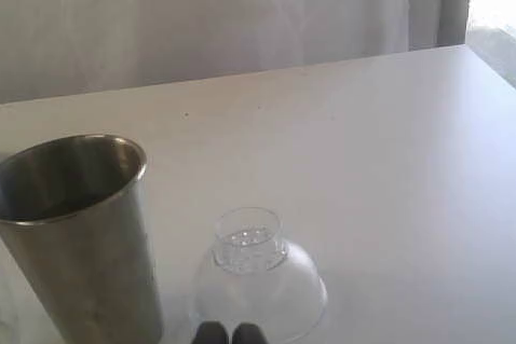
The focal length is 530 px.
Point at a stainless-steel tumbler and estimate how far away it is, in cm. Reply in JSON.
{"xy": [83, 248], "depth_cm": 26.3}
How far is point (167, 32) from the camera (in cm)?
72.2
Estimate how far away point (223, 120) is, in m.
0.620
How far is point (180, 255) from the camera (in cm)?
42.3
